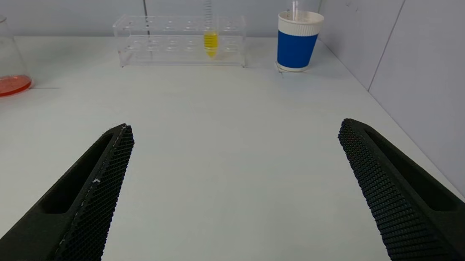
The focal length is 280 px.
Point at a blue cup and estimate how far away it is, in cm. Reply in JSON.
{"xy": [298, 32], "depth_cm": 45.3}
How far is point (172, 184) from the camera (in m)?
0.286
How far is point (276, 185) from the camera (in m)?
0.286
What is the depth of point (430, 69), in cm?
32.3
